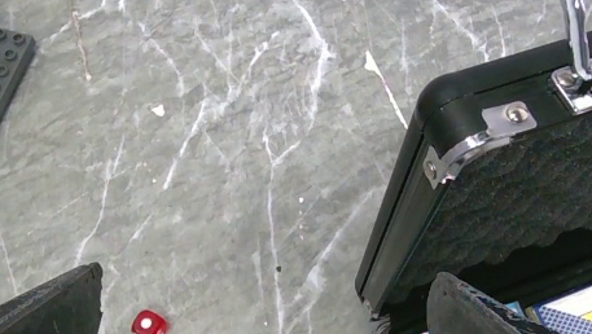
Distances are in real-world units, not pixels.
> So how far is the spot at (454, 251) from the spot at (557, 316)?
~0.117 m
> So how far is the spot at (113, 161) from the spot at (178, 193)?
~0.058 m
> So how far is the spot at (319, 266) from the spot at (182, 189)?
~0.117 m
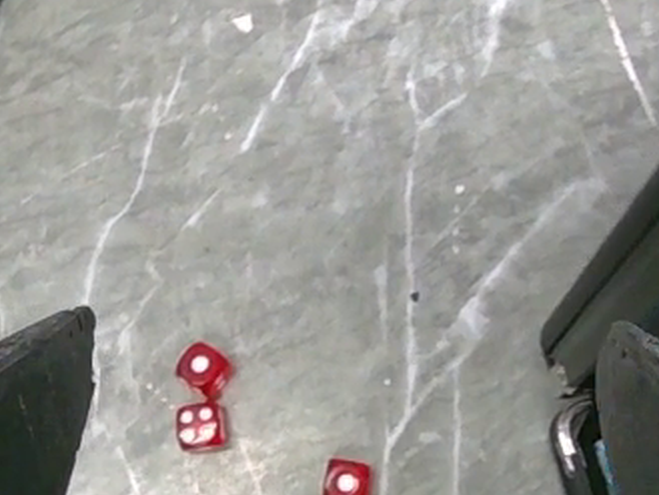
> So how far is the spot at (79, 465) from the spot at (553, 455)?
~0.194 m
> So how far is the spot at (205, 245) from the spot at (357, 285)?
~0.071 m
> So how far is the spot at (213, 481) from the spot at (631, 31)?
~0.292 m
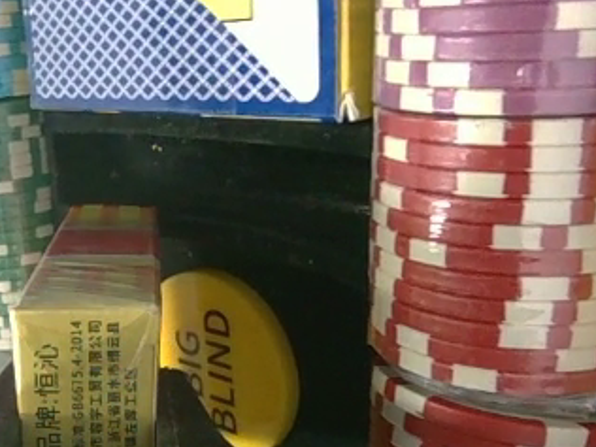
> So how far is the spot at (80, 227) from the spot at (561, 176)?
~0.097 m
> So how far is the spot at (27, 393) from the spot at (151, 357)?
~0.018 m
> So how far is the spot at (595, 197) from the spot at (119, 408)?
~0.067 m
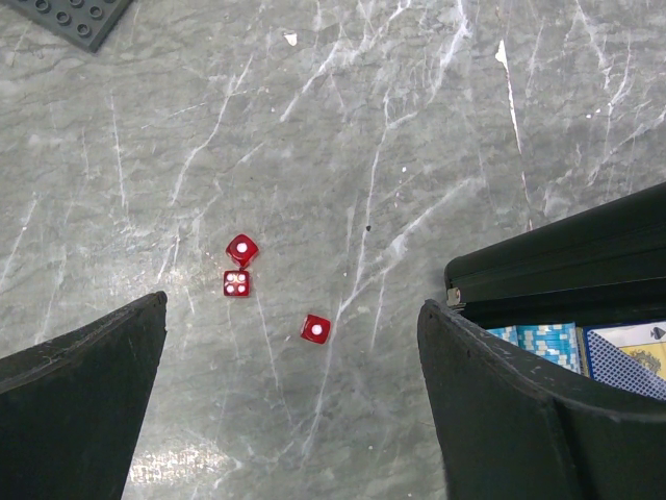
> So how far is the spot at (307, 126) from the spot at (486, 181)?
~0.149 m
> So how far is the spot at (413, 224) from the spot at (244, 461)?
~0.212 m
> So how far is the spot at (205, 181) from the spot at (292, 51)?
~0.125 m
